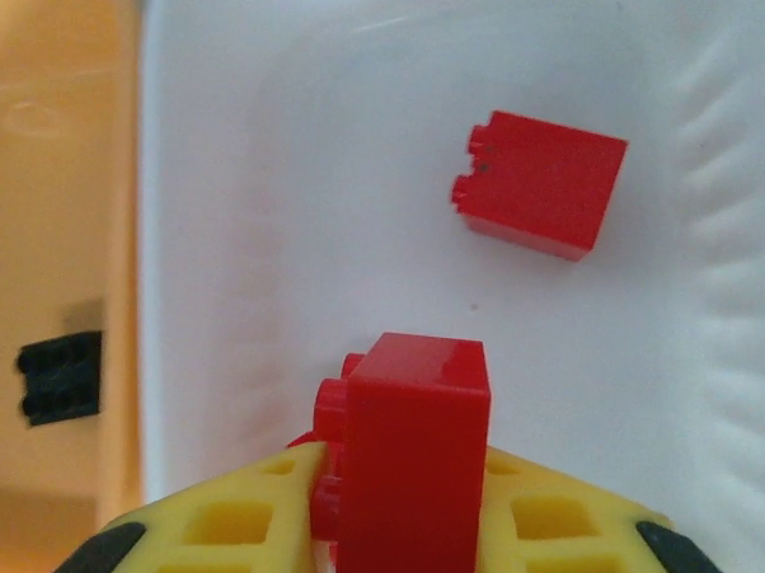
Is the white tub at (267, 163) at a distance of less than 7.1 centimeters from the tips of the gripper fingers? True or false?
False.

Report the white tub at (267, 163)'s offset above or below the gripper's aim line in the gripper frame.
Up by 31 millimeters.

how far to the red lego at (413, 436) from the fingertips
34 millimeters.

